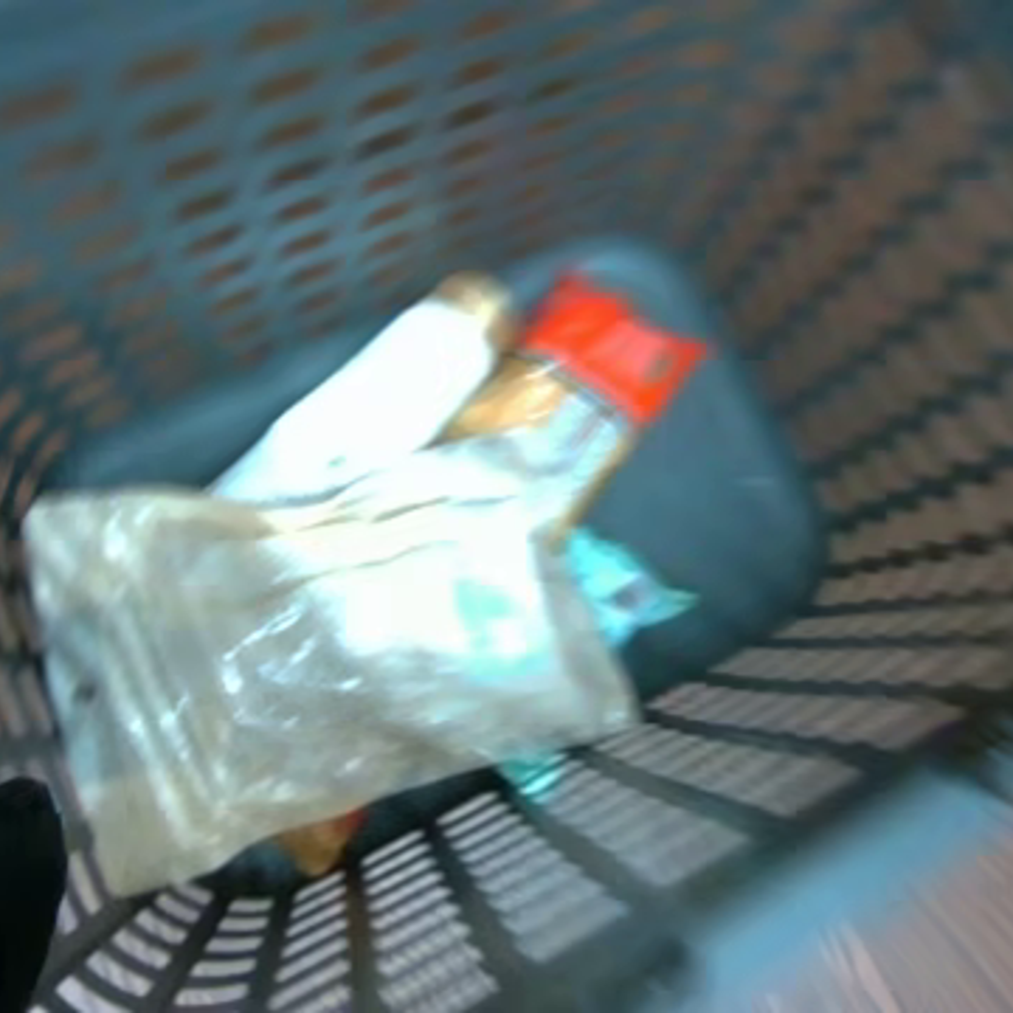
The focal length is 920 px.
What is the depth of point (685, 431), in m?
0.49
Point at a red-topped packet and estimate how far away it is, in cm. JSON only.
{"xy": [592, 375], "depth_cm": 44.0}
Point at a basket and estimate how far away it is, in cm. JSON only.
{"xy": [35, 226], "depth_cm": 29.4}
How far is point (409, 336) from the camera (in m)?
0.43
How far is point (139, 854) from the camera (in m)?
0.35
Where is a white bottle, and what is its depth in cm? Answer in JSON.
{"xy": [386, 403], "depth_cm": 42.1}
